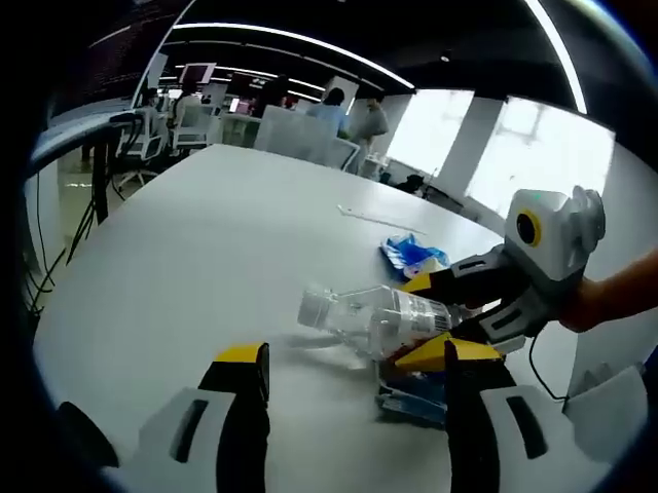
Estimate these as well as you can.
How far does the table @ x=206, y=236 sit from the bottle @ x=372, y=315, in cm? ~23 centimetres
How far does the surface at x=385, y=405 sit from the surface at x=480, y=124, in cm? ~346 centimetres
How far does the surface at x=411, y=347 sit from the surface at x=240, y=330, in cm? ~14 centimetres
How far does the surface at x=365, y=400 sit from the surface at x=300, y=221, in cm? ~30 centimetres
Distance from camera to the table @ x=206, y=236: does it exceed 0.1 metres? yep
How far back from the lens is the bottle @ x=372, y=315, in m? ~0.15 metres
